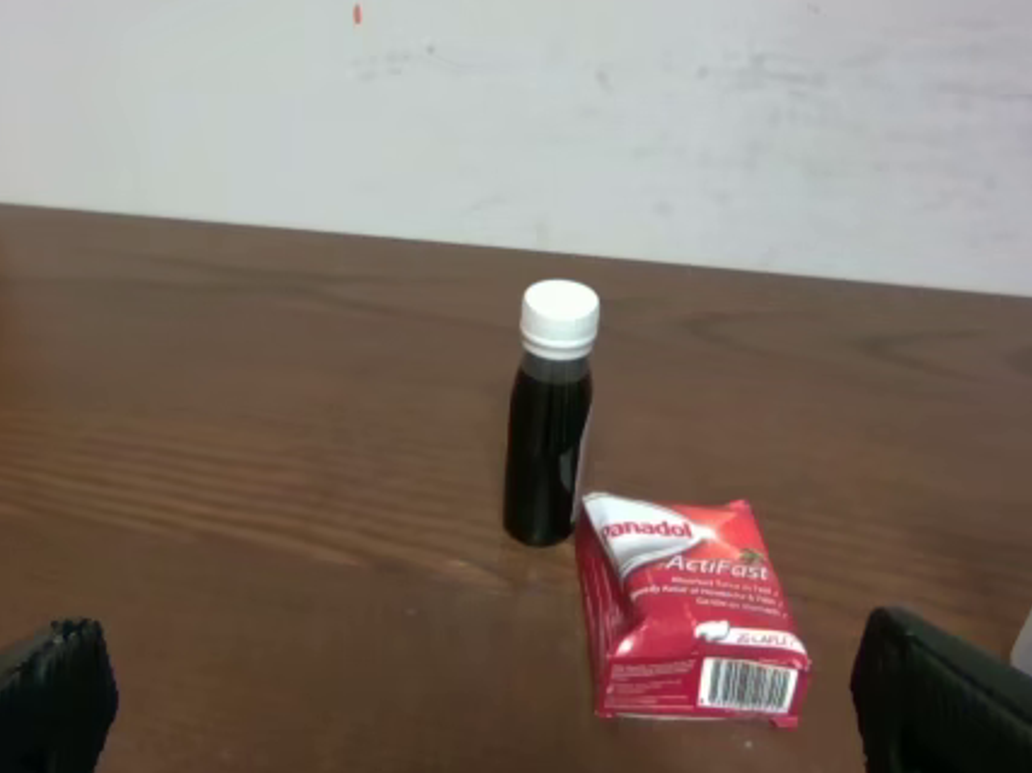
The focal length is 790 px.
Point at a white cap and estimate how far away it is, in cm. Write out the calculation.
Position in the image: (559, 324)
Edge pixels: (559, 281), (559, 358)
Size in pixels = 358 - 281 = 77 px
Actual size ≈ 3.1 cm
Depth = focal length * actual size / size in pixels = 790 * 3.1 / 77 = 31.8 cm
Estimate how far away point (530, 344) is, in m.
0.306
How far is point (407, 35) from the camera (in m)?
0.551
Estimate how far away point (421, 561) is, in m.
0.338
